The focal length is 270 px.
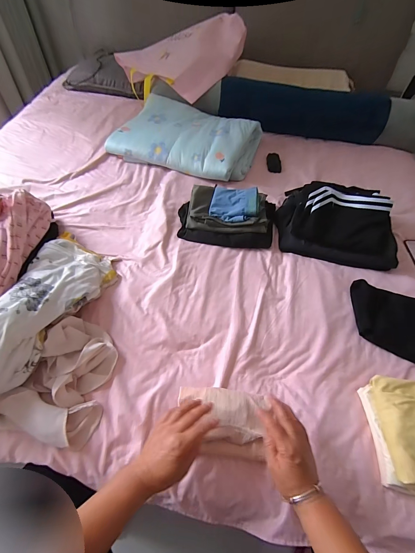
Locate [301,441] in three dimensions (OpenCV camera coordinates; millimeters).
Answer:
(154, 270, 441)

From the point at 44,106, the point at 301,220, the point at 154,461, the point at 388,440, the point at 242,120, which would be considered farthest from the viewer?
the point at 44,106

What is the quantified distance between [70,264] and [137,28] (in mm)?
1622

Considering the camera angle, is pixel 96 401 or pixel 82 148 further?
pixel 82 148

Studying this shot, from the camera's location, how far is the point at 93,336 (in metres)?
0.604

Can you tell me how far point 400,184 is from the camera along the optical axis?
962mm

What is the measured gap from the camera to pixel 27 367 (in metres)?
0.515

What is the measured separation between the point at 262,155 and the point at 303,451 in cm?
104.2

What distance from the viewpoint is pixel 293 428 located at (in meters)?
0.448

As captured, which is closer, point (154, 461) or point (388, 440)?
point (154, 461)

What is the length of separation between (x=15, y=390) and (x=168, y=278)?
391 millimetres

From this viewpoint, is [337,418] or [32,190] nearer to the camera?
[337,418]

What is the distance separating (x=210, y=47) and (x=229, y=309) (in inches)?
45.24

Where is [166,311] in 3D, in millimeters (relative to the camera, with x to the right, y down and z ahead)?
(-97, 84, 643)

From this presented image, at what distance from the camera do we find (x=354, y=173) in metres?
1.019

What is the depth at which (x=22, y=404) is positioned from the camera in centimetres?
49.9

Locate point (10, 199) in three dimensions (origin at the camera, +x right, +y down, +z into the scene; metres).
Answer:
(-0.496, -0.196, 0.680)

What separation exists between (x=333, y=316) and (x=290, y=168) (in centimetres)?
66.9

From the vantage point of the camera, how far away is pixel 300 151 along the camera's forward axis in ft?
3.732

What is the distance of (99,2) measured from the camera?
1452mm

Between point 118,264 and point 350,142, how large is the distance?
3.789 ft

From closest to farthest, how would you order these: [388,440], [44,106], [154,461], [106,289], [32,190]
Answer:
[154,461], [388,440], [106,289], [32,190], [44,106]

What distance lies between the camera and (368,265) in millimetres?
752
